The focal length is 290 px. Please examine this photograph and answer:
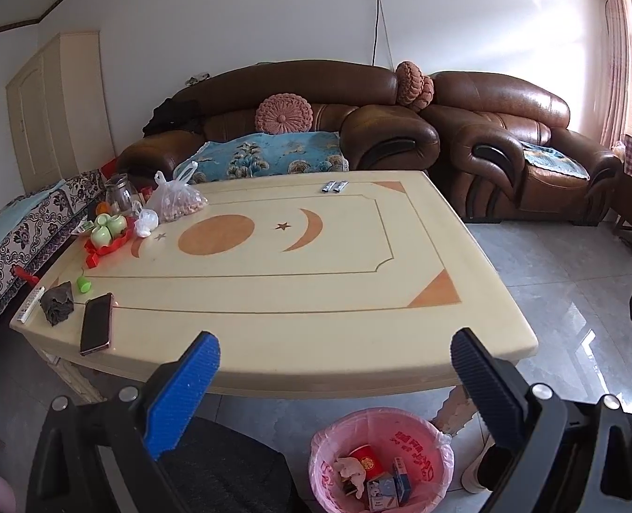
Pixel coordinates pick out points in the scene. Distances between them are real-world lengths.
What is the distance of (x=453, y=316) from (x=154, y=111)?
85.99 inches

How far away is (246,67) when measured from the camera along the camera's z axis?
1.741 meters

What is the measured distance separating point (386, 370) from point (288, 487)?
262 millimetres

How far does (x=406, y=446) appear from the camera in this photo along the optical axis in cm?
52.0

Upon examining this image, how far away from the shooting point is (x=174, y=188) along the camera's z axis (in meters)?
0.798

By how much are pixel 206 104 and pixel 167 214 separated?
139.6 cm

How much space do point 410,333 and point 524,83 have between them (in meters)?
2.363

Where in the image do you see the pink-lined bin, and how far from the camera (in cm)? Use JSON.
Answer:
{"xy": [381, 462], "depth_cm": 54.3}

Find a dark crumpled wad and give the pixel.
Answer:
(58, 303)

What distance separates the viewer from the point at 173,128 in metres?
1.627

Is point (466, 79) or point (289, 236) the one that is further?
point (466, 79)

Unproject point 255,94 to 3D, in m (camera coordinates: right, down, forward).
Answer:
(-0.426, -1.094, 1.703)

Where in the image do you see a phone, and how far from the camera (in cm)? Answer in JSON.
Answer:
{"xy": [96, 323], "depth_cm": 44.3}

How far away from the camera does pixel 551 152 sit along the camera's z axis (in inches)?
53.26

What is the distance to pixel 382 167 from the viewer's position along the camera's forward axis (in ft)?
4.456

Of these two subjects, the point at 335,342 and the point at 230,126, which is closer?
the point at 335,342

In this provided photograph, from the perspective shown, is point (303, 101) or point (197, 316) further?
point (303, 101)

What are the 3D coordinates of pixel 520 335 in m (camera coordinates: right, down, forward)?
(0.334, 0.132, 0.374)

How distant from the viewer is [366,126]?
126.6 centimetres

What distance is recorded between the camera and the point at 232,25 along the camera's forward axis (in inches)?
63.02
